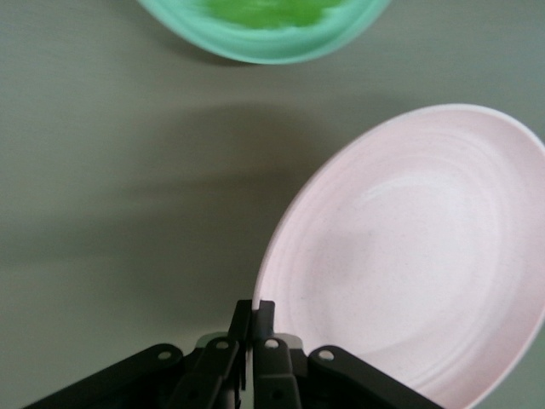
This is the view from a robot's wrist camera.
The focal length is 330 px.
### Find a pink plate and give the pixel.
column 408, row 256

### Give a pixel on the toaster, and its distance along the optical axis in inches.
No toaster in view, so I can't say.

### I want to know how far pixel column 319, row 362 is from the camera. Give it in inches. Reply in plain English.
Depth: 4.2 inches.

